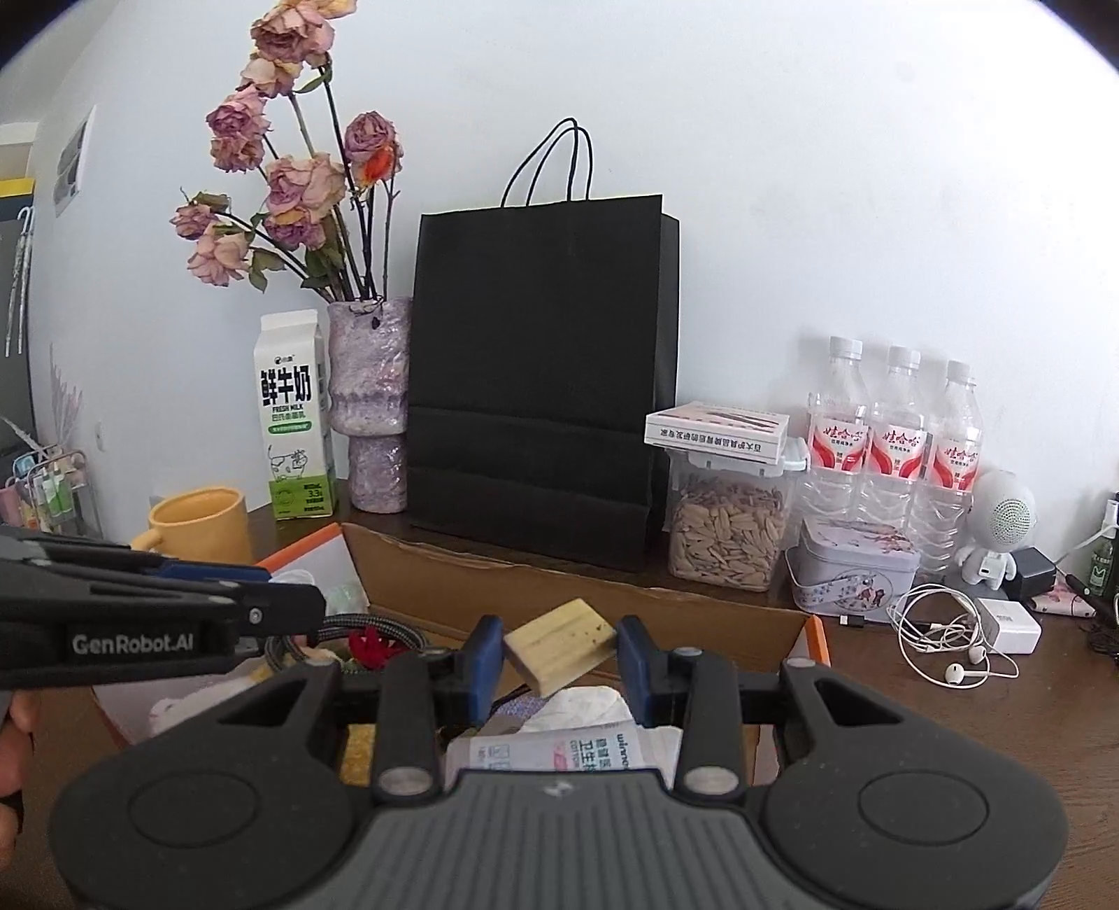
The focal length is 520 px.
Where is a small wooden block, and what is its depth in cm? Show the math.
Location: (560, 645)
Opposite edges: (544, 614), (580, 677)
Span in pixels = √((580 − 544)² + (677 − 614)²) = 73 px
Real span ≈ 2.1 cm
Distance from the camera = focal length × real span ÷ span in pixels = 520 × 2.1 ÷ 73 = 15.0 cm
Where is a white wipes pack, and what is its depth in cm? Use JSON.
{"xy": [560, 753], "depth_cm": 15.3}
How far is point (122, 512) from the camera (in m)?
1.127
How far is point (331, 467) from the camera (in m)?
0.559
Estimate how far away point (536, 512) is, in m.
0.484
